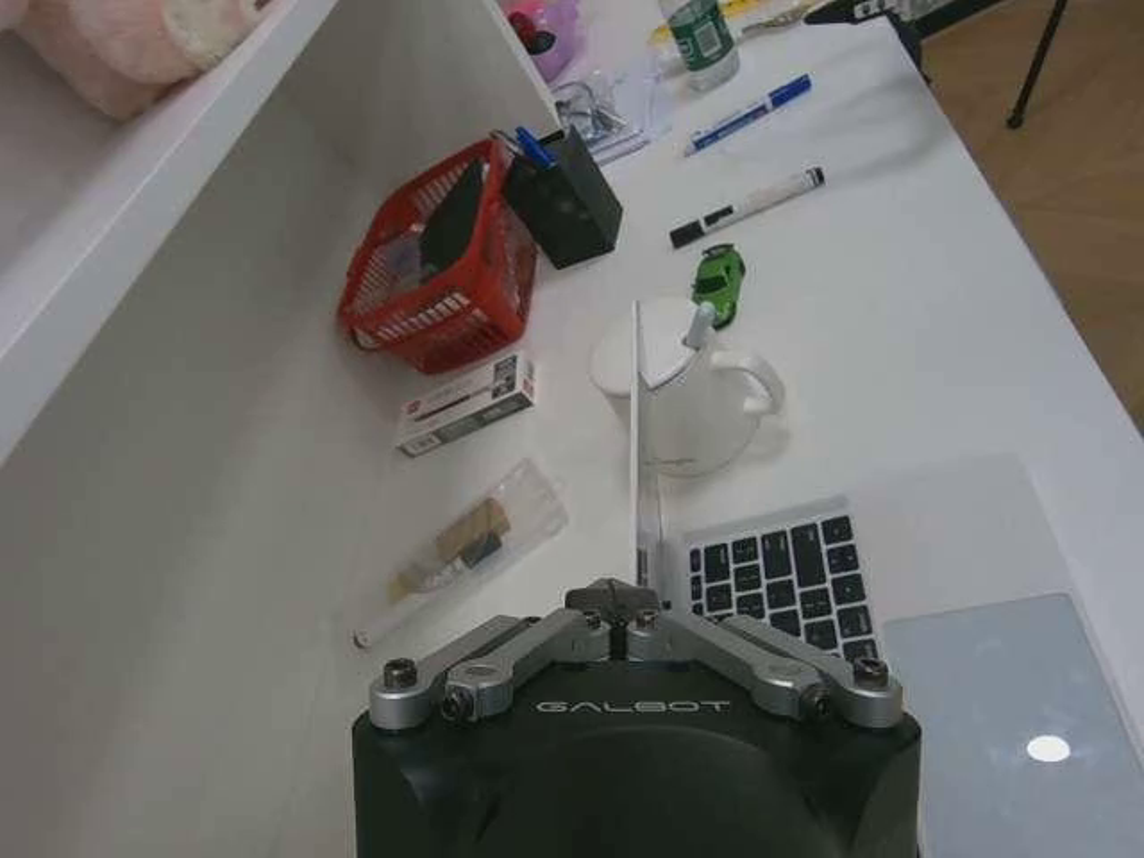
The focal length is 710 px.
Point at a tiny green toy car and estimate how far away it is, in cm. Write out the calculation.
Pixel: (721, 279)
Edge pixels: (695, 280), (740, 290)
Size in pixels = sqrt((740 - 695)**2 + (290 - 280)**2) = 46 px
True size ~ 3.9 cm
Depth = focal length * true size / size in pixels = 710 * 3.9 / 46 = 60.2 cm
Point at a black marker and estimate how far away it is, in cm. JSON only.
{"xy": [749, 206], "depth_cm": 63.5}
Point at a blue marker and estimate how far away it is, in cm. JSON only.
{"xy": [749, 111], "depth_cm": 73.1}
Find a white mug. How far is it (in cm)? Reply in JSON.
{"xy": [698, 394], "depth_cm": 44.7}
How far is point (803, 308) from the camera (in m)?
0.540
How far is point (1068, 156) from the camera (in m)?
1.426
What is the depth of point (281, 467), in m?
0.609
